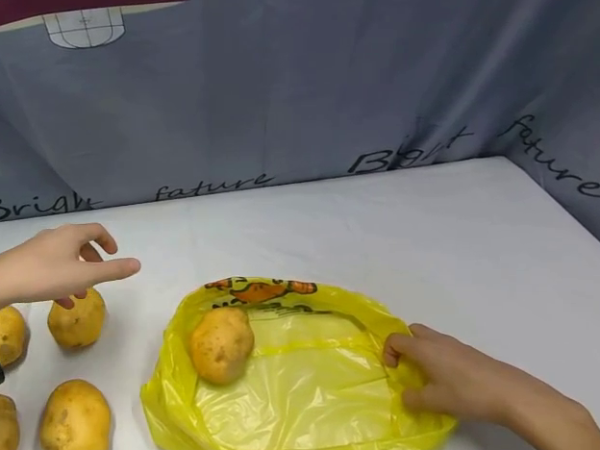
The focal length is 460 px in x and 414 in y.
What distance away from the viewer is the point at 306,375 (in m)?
0.545

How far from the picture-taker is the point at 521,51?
681 mm

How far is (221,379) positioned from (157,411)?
0.076 m

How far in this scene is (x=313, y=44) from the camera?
51.1 cm

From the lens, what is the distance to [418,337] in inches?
20.91

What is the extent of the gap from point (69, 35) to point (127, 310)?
0.376 meters

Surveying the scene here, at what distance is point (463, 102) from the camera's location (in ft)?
2.357

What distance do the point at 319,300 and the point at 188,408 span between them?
204mm

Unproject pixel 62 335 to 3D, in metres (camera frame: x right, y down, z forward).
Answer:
(-0.267, 0.144, 0.485)

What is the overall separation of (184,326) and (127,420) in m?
0.123

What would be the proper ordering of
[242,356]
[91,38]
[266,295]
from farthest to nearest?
[266,295], [242,356], [91,38]

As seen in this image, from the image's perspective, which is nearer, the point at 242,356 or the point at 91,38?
the point at 91,38

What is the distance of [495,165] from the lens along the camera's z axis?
0.843 metres

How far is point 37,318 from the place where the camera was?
542 millimetres

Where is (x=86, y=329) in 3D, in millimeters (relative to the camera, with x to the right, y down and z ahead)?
(-246, 139, 505)

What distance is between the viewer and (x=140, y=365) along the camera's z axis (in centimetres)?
52.1

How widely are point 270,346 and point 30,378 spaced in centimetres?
28.3

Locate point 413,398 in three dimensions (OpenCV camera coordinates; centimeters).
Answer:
(9.9, 18.1, 50.6)

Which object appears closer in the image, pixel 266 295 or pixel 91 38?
pixel 91 38

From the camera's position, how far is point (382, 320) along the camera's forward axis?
0.554 m

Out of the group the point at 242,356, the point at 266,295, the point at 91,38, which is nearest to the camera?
the point at 91,38

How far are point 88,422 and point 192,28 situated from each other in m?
0.451
